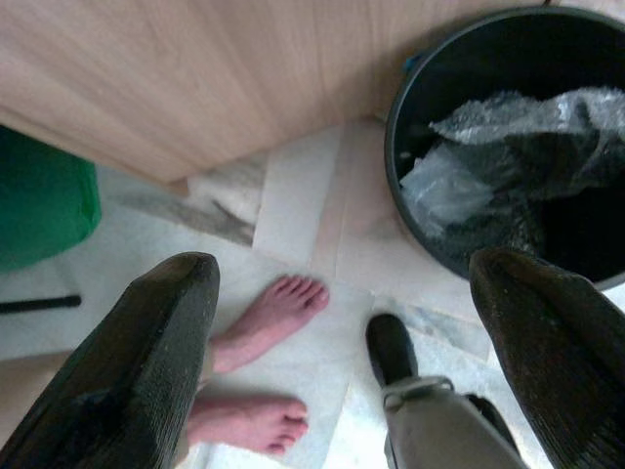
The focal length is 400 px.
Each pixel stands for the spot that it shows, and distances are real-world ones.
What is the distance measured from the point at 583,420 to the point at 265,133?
52.8 centimetres

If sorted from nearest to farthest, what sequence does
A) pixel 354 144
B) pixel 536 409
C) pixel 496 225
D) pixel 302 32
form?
pixel 536 409, pixel 302 32, pixel 496 225, pixel 354 144

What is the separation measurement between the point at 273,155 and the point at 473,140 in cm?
34.1

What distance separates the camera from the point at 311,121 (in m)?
0.562

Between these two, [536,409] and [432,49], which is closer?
[536,409]

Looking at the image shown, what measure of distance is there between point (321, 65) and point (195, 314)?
38.3cm

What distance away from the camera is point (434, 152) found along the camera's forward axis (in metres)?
0.596

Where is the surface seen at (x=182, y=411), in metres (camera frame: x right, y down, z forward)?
(-0.026, 0.035, 0.078)

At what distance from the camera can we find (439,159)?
1.940ft

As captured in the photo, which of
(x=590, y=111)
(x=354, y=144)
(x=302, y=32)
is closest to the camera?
(x=302, y=32)

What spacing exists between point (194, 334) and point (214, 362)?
515mm

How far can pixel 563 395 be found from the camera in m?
0.067

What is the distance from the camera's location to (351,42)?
1.269 feet

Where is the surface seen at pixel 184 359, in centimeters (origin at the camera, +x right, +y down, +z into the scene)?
(-2.5, 2.5, 7.6)

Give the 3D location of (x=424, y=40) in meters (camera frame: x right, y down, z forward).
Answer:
(0.117, -0.205, 0.424)

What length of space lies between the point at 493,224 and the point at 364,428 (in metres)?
0.368

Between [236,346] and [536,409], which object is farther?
[236,346]

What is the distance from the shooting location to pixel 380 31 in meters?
0.385

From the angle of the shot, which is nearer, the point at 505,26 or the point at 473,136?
the point at 505,26

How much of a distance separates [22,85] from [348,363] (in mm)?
537

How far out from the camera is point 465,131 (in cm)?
46.4

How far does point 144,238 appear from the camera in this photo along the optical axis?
707 millimetres

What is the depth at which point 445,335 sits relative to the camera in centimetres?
61.7
